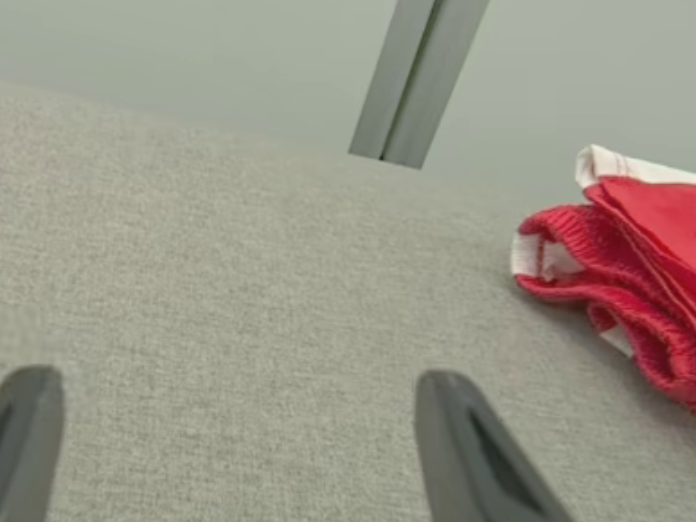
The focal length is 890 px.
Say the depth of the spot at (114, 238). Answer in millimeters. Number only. 344
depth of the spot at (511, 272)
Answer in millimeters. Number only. 406
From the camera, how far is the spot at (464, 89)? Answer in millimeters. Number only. 853
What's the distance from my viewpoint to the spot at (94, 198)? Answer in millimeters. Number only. 370
